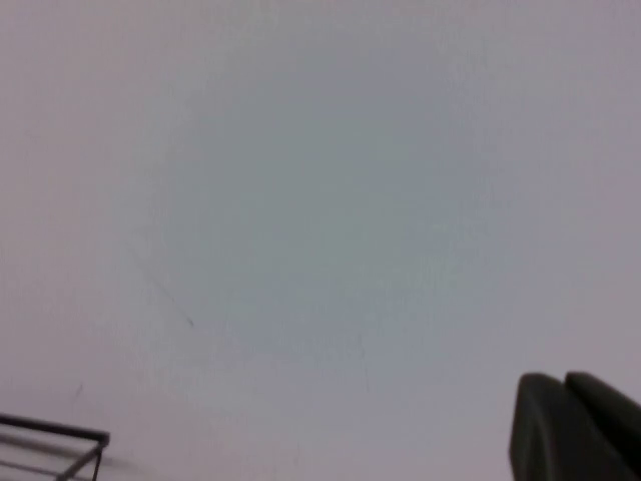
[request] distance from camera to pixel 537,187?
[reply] 21.1 inches
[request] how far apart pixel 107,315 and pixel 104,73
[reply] 9.0 inches
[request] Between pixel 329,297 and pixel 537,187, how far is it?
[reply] 8.2 inches
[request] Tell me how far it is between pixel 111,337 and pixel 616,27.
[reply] 21.0 inches
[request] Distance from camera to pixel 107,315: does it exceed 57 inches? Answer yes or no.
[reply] no
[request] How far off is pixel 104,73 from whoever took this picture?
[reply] 22.7 inches
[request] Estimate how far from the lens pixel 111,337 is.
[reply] 23.3 inches
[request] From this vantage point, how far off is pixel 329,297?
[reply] 22.3 inches
